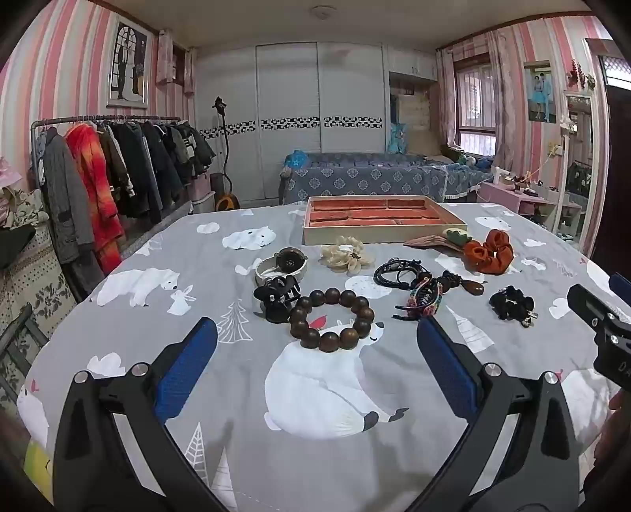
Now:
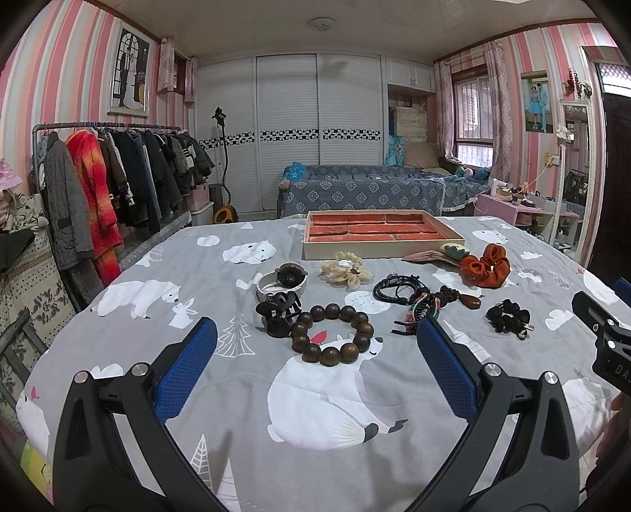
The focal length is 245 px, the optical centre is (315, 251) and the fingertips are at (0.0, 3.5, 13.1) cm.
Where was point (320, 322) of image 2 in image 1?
[319, 307]
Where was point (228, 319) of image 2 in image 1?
[226, 305]
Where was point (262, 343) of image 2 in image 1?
[261, 328]
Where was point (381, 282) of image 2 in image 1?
[382, 266]
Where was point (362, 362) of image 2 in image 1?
[362, 348]
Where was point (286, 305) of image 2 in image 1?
[284, 290]
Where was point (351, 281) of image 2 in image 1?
[352, 266]
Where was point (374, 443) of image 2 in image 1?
[375, 432]
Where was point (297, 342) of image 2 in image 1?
[295, 327]
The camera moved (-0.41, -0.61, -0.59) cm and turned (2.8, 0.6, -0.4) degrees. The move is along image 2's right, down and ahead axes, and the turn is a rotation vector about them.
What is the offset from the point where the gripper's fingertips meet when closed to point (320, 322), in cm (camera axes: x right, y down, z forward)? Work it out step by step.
Match in image 1: (319, 307)
Lens distortion: small
Without the rotation = (319, 307) rotated by (-2.8, -0.6, 0.4) degrees = (316, 320)
Parallax in x = 316 - 320 = -4 px, too small to triangulate
Depth ~ 29.3 cm
Right of the camera ~ 0.6 cm
Down from the camera ~ 8.8 cm
From the fingertips = (right, down, depth) - fingertips = (0.6, 8.8, 29.3) - (0.0, 3.5, 13.1) = (0.6, 5.3, 16.2) cm
Between the fingers? no
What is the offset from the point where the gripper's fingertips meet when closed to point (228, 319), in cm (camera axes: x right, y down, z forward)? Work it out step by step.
Match in image 1: (226, 305)
Lens distortion: small
Without the rotation = (226, 305) rotated by (-2.8, -0.6, 0.4) degrees = (222, 317)
Parallax in x = 222 - 228 = -6 px, too small to triangulate
Depth ~ 29.5 cm
Right of the camera ~ -11.3 cm
Down from the camera ~ 8.9 cm
From the fingertips = (right, down, depth) - fingertips = (-11.3, 8.9, 29.5) - (0.0, 3.5, 13.1) = (-11.3, 5.4, 16.4) cm
Between the fingers? no
